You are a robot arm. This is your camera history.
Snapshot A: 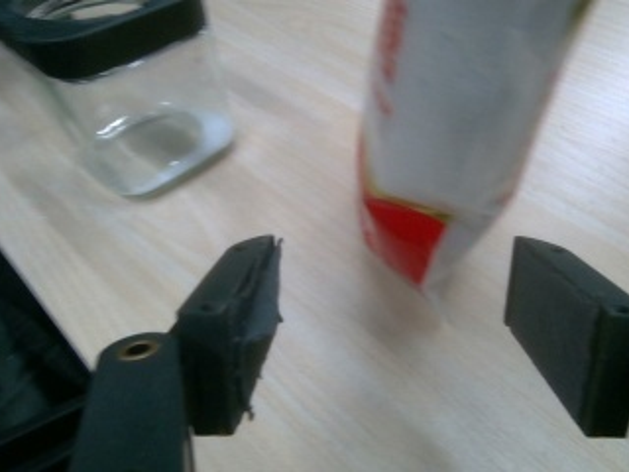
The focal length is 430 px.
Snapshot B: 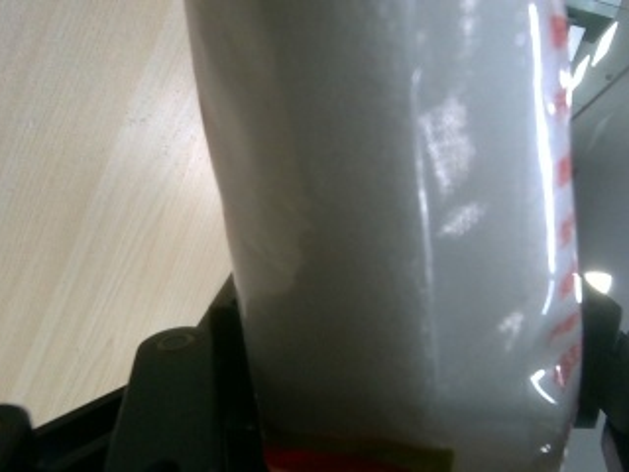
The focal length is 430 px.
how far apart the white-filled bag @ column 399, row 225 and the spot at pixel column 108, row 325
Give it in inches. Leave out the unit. 11.5
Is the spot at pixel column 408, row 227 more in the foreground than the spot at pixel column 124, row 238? Yep.
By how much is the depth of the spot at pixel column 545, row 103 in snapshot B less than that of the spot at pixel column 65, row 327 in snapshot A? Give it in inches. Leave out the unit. 4.9
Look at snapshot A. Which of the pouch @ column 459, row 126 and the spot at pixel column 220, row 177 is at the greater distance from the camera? spot at pixel column 220, row 177
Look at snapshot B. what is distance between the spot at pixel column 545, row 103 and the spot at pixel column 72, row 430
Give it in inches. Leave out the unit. 3.4
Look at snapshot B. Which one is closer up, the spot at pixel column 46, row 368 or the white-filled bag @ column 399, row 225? white-filled bag @ column 399, row 225
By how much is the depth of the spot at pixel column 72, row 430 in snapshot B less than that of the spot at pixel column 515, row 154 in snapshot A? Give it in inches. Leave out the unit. 1.4
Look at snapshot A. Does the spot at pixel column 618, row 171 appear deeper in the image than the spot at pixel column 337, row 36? Nope.
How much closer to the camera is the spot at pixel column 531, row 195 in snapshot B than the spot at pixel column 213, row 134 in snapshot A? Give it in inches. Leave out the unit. 6.8
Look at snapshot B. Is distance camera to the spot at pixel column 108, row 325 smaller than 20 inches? Yep.
